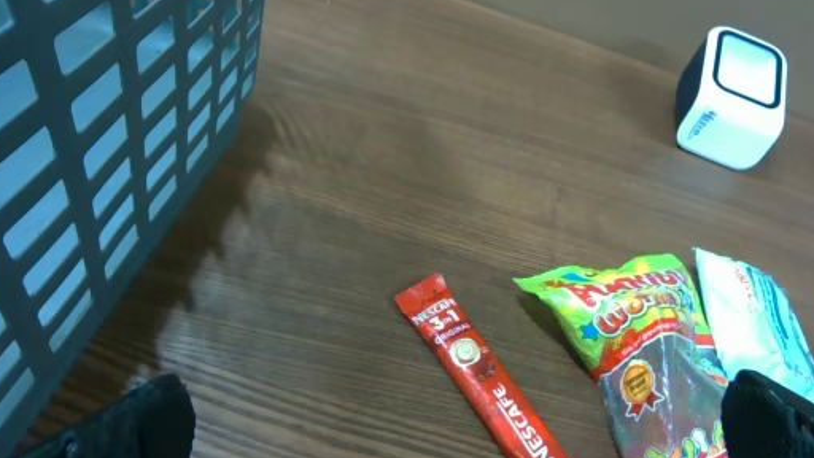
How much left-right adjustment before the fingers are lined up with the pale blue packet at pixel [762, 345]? 7.6 in right.
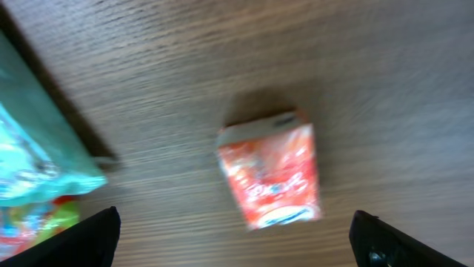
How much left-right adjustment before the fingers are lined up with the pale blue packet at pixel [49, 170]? 4.6 in left.
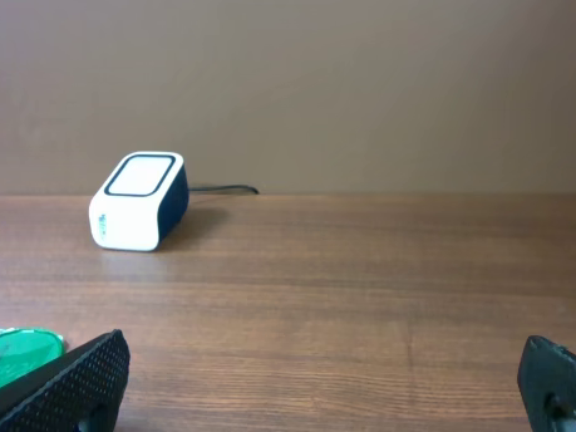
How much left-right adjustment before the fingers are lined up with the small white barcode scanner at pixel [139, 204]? 8.6 in left.
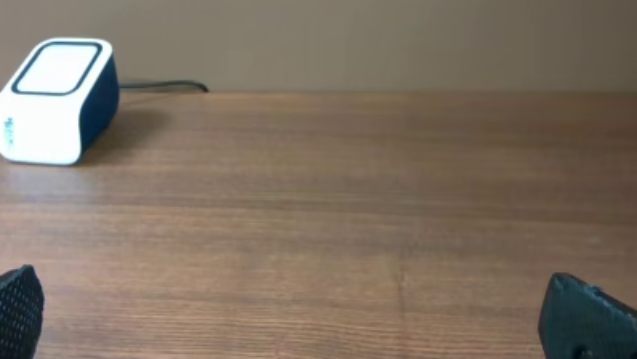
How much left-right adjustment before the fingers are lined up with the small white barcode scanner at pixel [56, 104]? 8.6 in left.
